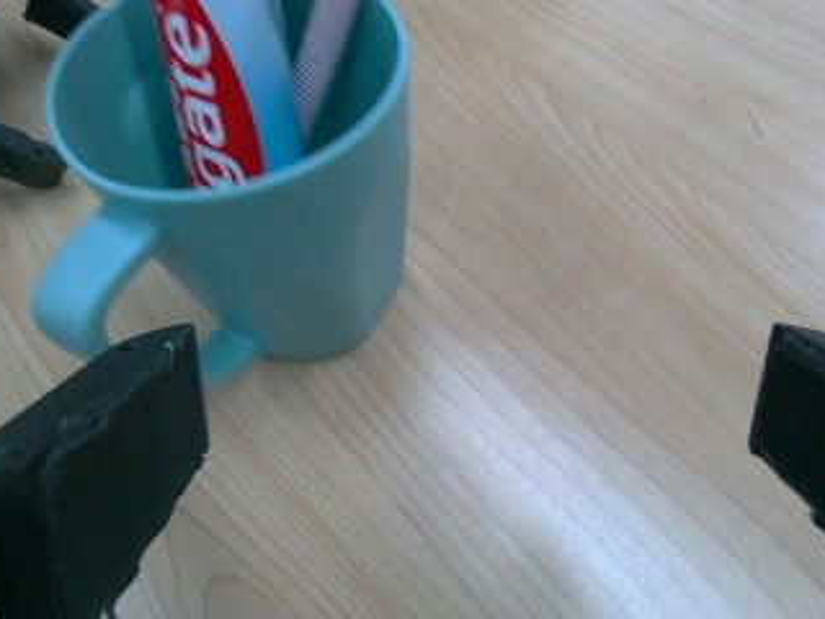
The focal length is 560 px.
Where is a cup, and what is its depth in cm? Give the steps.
Location: (282, 248)
Endpoints: (94, 192), (408, 192)
Size in pixels = 408 - 94 = 314 px
True size ≈ 8.1 cm
Depth = focal length · true size / size in pixels = 560 · 8.1 / 314 = 14.4 cm
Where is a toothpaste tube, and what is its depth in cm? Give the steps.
Location: (220, 34)
Endpoints: (174, 97), (290, 74)
Size in pixels = √((290 - 174)² + (97 - 74)²) = 118 px
True size ≈ 2.9 cm
Depth = focal length · true size / size in pixels = 560 · 2.9 / 118 = 13.8 cm
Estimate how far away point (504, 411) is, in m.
0.194
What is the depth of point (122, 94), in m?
0.155
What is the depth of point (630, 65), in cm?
27.7
